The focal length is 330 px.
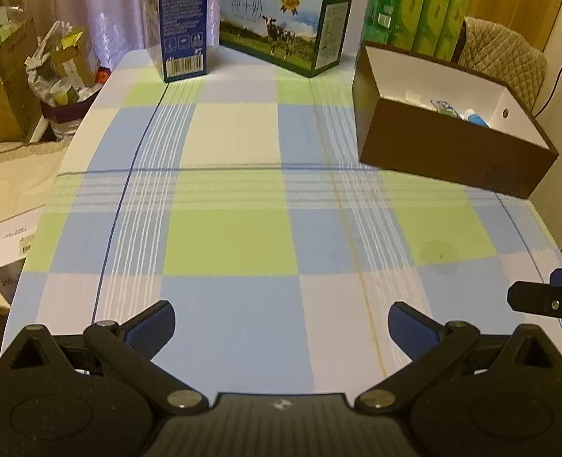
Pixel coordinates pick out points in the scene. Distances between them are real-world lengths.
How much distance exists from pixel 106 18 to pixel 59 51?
0.60 metres

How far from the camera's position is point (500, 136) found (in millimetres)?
397

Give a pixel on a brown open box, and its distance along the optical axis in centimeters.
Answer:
(450, 152), 44.0 centimeters

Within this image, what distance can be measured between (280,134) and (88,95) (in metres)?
0.88

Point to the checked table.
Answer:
(229, 245)

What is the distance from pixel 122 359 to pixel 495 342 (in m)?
0.11

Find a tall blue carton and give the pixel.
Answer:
[182,10]

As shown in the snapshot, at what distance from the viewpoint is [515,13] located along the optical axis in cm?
63.6

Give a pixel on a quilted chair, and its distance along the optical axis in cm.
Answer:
(507,63), 72.8 cm

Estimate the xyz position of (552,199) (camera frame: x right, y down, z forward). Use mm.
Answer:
(911, -94, 824)

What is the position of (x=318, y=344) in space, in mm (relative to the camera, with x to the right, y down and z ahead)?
(37, 114, 309)

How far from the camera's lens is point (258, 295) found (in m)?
0.34

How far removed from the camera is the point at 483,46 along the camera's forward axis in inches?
27.27

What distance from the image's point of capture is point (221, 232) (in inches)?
15.23

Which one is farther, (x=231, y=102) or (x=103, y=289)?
(x=231, y=102)

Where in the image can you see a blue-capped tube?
(477, 117)

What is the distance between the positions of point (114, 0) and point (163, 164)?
1.39 meters

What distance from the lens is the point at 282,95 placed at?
0.59 metres

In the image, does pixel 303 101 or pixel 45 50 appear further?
pixel 45 50

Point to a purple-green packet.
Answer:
(445, 106)

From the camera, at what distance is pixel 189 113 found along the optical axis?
21.00 inches

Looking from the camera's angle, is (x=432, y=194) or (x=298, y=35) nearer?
(x=432, y=194)

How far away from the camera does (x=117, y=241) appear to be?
1.187 ft
